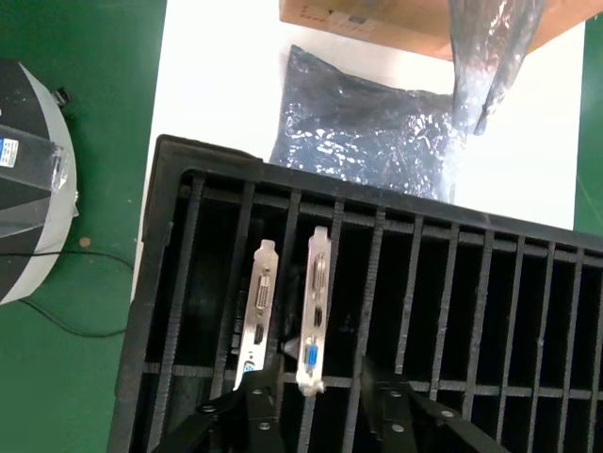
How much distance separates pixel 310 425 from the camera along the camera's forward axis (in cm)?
30.3

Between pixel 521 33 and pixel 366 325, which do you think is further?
pixel 366 325

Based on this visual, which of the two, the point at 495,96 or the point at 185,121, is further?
the point at 185,121

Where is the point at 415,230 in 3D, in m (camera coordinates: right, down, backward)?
(0.098, 0.002, -0.326)

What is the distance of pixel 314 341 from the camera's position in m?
0.280

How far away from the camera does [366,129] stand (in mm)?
429

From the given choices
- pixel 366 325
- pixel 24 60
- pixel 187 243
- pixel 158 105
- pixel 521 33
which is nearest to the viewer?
pixel 521 33

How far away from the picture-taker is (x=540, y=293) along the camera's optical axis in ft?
1.212

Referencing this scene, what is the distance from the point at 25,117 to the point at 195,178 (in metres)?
0.684

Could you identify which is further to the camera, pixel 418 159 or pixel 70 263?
pixel 70 263

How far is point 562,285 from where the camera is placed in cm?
38.5

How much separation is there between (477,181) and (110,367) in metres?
0.970

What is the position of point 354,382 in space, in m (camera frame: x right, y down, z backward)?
(0.043, 0.129, -0.308)

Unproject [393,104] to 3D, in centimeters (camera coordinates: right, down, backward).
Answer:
(10.8, -15.0, -44.4)

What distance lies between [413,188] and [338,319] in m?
0.188

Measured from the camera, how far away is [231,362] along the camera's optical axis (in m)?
0.286

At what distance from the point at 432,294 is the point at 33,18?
1.142m

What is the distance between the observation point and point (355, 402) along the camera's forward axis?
30.9 centimetres

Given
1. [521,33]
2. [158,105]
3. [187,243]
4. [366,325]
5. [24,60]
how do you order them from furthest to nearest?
[24,60] → [158,105] → [366,325] → [187,243] → [521,33]

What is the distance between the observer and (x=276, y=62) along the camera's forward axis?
42.9 centimetres

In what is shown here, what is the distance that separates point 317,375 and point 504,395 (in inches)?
7.98

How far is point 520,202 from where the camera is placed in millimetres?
507

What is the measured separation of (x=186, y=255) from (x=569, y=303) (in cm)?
38.2
